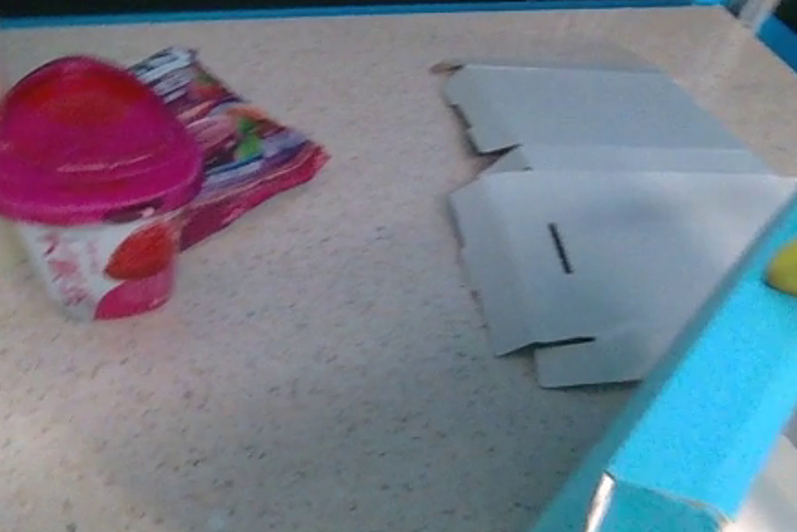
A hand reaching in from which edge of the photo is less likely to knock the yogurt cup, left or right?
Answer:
right
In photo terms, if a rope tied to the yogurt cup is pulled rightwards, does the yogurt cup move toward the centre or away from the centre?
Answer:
toward the centre
